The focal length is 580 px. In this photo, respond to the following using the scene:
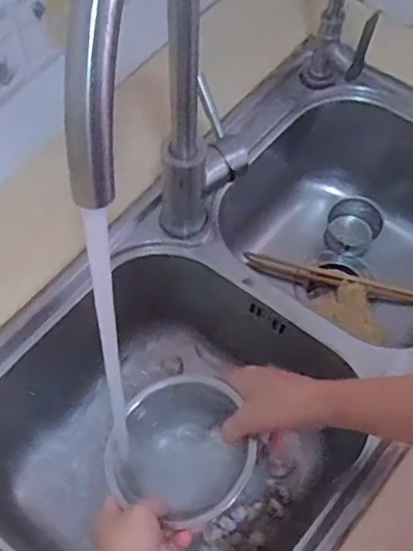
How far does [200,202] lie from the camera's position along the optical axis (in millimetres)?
632

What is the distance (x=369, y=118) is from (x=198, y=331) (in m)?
0.329

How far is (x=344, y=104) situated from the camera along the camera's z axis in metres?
0.765

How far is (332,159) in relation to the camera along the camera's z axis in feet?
2.634

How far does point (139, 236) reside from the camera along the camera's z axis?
2.122 feet

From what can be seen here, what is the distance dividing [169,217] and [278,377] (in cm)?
22.2

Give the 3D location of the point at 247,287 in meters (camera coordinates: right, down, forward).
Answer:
(0.042, 0.017, 0.616)

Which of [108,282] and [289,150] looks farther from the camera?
[289,150]

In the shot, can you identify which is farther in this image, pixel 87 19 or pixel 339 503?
pixel 339 503

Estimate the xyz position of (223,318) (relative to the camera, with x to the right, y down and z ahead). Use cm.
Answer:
(1.8, 5.3, 67.3)

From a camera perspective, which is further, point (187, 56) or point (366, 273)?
point (366, 273)

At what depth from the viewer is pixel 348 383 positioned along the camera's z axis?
0.465 m

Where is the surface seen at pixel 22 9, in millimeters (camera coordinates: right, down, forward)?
(-173, -240, 593)

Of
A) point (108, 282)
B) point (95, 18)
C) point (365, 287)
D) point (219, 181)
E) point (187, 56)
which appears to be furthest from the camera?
point (365, 287)

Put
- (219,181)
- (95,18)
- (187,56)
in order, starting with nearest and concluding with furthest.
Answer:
1. (95,18)
2. (187,56)
3. (219,181)

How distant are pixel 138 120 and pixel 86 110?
20.83 inches

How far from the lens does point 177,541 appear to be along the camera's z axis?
1.561ft

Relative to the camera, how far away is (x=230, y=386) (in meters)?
0.543

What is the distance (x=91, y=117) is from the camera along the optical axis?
0.981 feet

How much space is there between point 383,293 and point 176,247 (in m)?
0.309

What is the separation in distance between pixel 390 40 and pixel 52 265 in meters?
0.536

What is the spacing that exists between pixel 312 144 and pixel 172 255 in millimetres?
267

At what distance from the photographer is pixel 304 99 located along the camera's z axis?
30.01 inches
